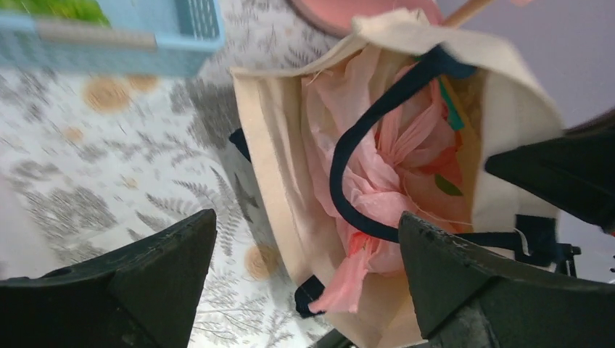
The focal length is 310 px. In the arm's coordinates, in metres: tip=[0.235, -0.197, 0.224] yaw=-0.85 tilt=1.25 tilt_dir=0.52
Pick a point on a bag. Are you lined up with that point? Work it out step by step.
Bag: pixel (509, 115)
Where the gripper would land if lowered straight down: (198, 251)
Offset right in the picture ≈ 0.155 m
Offset up in the picture ≈ 0.085 m
Picture right, in the arm's axes = (cos(yaw), sin(yaw)) = (cos(-0.85), sin(-0.85)) = (0.660, -0.751)
Picture up, in the arm's axes = (-sin(yaw), cos(yaw)) = (0.751, 0.660)
Move = offset right × picture right + offset up × picture up = 0.155 × (0.660, -0.751) + 0.085 × (0.751, 0.660) = (0.166, -0.060) m
Goal = tip + move = (0.235, -0.197) + (0.166, -0.060) = (0.401, -0.257) m
Length of the move = √(0.166² + (-0.060)²) = 0.177 m
Lined up (within 0.02 m)? 0.177 ≥ 0.02, so no
